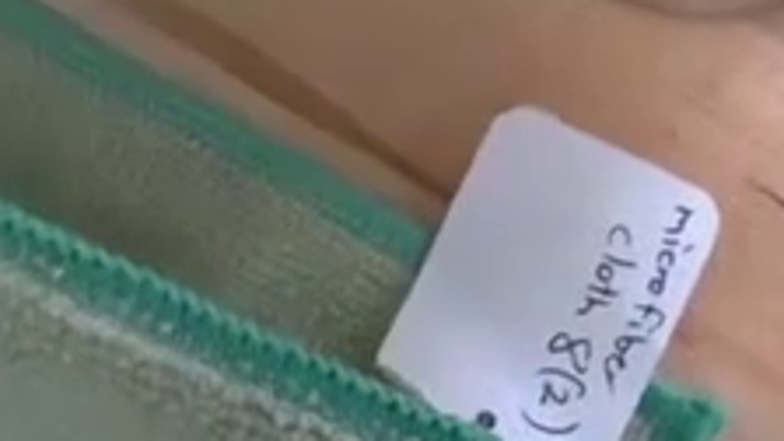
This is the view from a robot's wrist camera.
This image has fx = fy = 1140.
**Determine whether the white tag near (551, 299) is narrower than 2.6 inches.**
Yep.

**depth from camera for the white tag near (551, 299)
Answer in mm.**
Approximately 166 millimetres.

